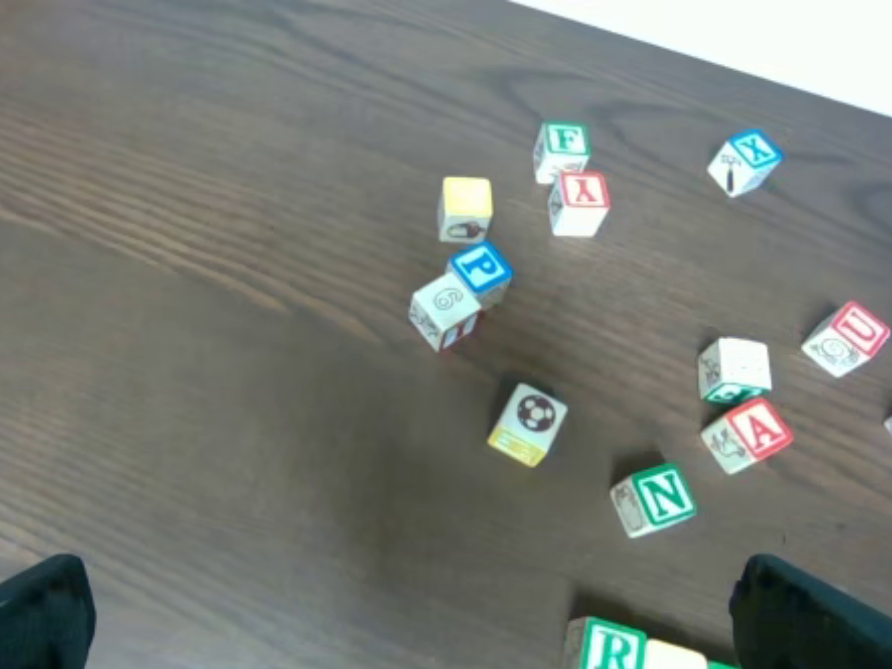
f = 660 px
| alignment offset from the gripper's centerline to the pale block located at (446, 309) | 0.9 inches to the right, 2.6 inches down |
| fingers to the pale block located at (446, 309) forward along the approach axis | 11.2 inches |
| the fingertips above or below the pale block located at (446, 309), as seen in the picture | below |
